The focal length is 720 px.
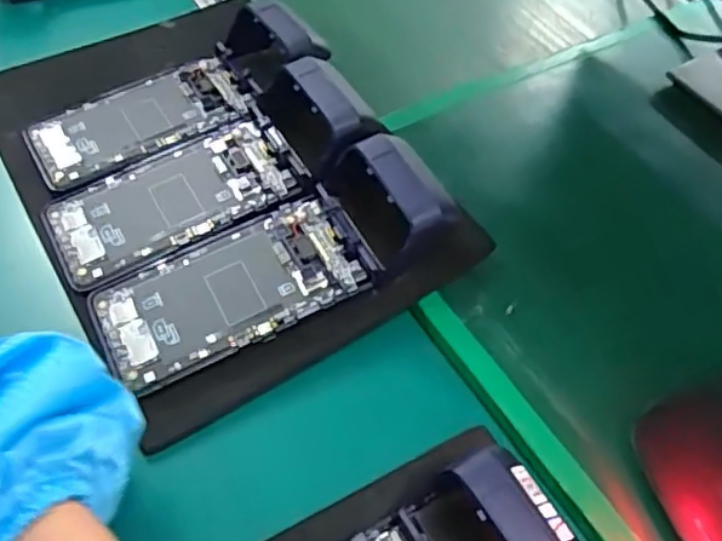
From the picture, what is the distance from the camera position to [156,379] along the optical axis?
16.13 inches

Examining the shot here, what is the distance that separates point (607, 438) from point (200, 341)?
23.9 centimetres

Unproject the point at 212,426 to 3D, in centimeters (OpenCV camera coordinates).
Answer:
(-8.6, 9.1, 41.7)

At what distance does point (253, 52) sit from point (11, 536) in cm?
41.3

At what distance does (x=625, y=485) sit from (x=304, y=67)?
12.81 inches

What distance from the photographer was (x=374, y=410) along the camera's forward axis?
45.0 cm

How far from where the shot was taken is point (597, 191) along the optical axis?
53.1 cm

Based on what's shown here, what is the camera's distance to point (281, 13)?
1.731 ft

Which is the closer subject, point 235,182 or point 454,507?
point 454,507

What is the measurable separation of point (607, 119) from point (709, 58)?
124 mm

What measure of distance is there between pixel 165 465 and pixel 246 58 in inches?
13.00

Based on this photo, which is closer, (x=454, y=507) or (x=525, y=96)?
(x=454, y=507)

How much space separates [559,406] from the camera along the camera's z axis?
0.429 metres

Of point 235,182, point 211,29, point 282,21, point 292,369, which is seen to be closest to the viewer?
point 292,369

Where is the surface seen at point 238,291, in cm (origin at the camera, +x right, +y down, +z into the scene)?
(-7.5, 1.3, 43.6)

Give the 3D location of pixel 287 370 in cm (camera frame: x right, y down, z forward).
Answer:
(-4.4, 6.0, 42.9)

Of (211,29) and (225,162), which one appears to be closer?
(225,162)

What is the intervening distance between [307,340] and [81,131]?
23.2cm

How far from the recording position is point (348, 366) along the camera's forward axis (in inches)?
17.76

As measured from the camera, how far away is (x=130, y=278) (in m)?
0.441

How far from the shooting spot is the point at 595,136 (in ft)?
1.878

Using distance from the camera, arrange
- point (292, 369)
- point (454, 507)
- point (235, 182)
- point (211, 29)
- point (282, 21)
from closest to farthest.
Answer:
1. point (454, 507)
2. point (292, 369)
3. point (235, 182)
4. point (282, 21)
5. point (211, 29)

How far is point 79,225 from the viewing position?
460 millimetres
